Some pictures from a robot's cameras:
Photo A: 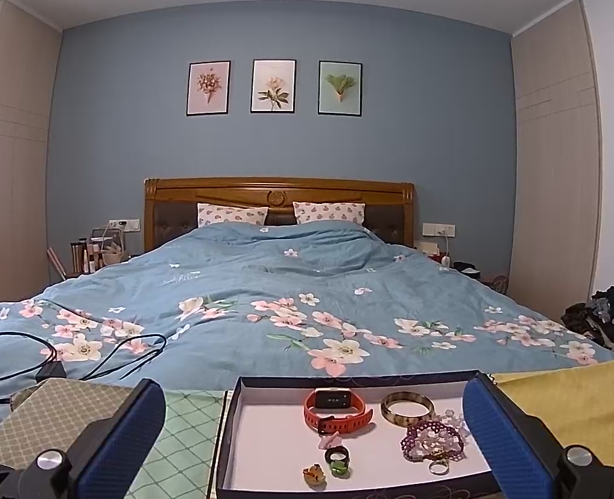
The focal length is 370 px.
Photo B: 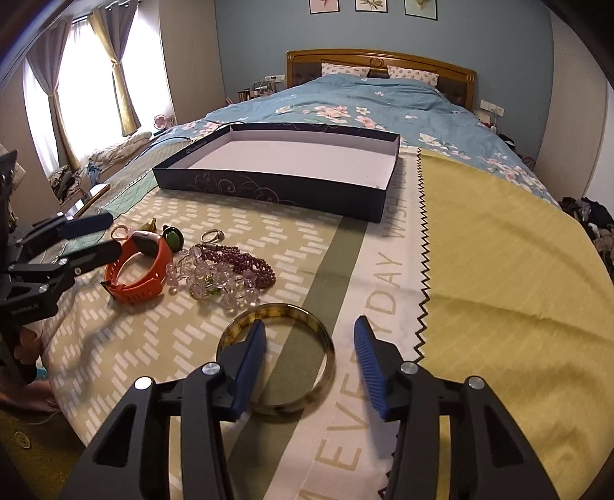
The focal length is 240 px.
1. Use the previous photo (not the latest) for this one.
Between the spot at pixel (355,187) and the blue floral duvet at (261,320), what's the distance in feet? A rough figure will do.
6 feet
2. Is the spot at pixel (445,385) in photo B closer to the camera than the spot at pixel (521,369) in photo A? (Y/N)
Y
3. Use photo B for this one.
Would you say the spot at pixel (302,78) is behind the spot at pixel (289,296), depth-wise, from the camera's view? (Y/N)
Y
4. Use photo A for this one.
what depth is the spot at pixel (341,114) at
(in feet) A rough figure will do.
8 feet
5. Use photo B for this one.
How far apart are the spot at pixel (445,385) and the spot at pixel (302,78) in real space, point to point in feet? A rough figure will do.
8 feet
